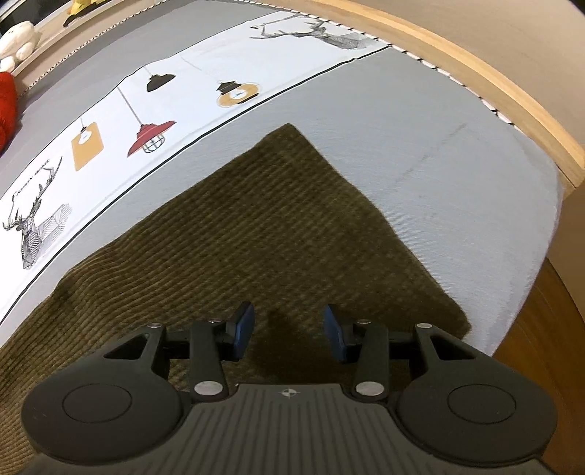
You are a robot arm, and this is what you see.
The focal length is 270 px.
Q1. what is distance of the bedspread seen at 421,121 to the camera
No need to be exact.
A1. 29 centimeters.

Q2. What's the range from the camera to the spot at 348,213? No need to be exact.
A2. 19 centimeters.

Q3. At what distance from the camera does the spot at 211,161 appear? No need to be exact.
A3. 29 centimeters.

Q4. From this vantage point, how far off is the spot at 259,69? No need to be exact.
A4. 36 centimeters.

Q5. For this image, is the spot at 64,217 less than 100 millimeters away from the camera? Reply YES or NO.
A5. NO.

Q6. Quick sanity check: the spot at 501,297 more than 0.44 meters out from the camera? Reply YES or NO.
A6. NO.

